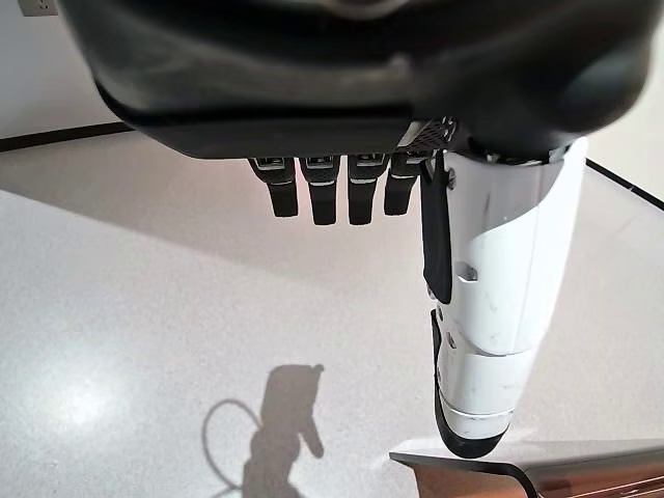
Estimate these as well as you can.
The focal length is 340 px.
> i need the depth for the spot at pixel <159, 204>
Report lengths in mm.
Approximately 879 mm
> Straight-line distance, the spot at pixel <165, 212> to the spot at pixel <367, 231> (mm)?
Approximately 538 mm
> Please tell me whether the spot at pixel <253, 238> or the spot at pixel <170, 282> is farther from the camera.
The spot at pixel <253, 238>
